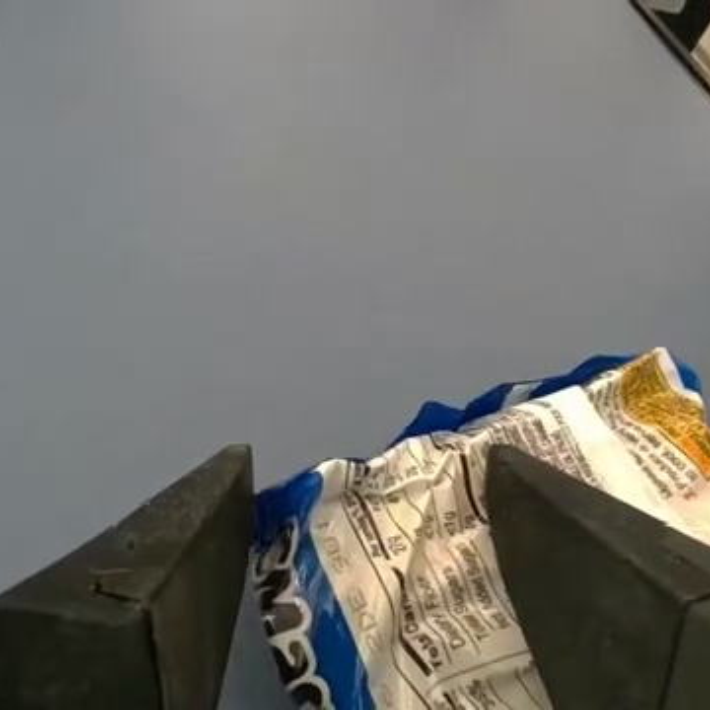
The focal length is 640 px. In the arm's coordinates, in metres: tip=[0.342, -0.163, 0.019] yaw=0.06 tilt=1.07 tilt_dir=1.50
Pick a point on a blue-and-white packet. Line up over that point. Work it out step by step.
Blue-and-white packet: pixel (428, 559)
Spot straight below the gripper: (372, 472)
Error right in the picture ≈ 0.006 m
Error up in the picture ≈ -0.017 m
Picture right, in the arm's axes = (cos(yaw), sin(yaw)) = (cos(0.06), sin(0.06)) = (0.998, 0.060)
Picture up, in the arm's axes = (-sin(yaw), cos(yaw)) = (-0.060, 0.998)
Move = error right * picture right + error up * picture up = 0.006 * (0.998, 0.060) + (-0.017) * (-0.060, 0.998) = (0.007, -0.017) m
New position = tip + move = (0.342, -0.163) + (0.007, -0.017) = (0.349, -0.180) m
Length of the move = sqrt(0.007^2 + (-0.017)^2) = 0.018 m
Already lined up (within 0.02 m)? 0.018 < 0.02, so yes
